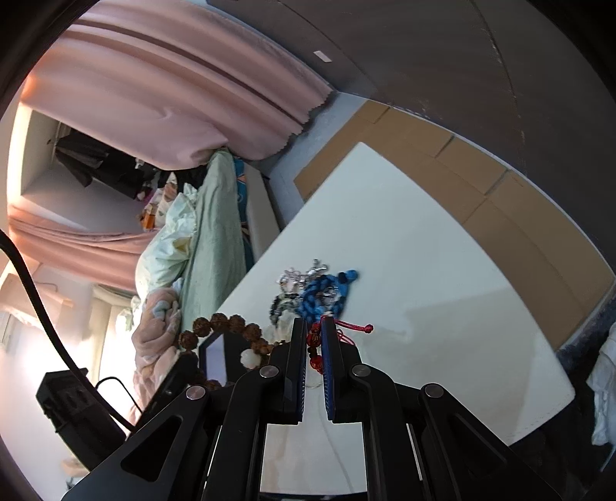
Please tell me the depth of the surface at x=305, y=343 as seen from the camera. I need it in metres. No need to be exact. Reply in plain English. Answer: I'd estimate 0.10 m.
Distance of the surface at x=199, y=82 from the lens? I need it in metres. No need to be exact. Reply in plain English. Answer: Maybe 0.99 m.
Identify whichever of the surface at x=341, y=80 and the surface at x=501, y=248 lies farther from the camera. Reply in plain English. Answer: That would be the surface at x=341, y=80.
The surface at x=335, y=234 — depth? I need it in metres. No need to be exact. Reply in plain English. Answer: Depth: 0.27 m.
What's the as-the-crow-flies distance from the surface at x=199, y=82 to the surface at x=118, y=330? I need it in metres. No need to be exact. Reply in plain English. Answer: Straight line: 2.10 m.
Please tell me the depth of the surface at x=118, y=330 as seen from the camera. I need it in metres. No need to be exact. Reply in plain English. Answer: 1.57 m or so.
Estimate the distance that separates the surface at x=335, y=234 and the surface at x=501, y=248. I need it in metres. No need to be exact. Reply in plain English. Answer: The distance is about 0.48 m.
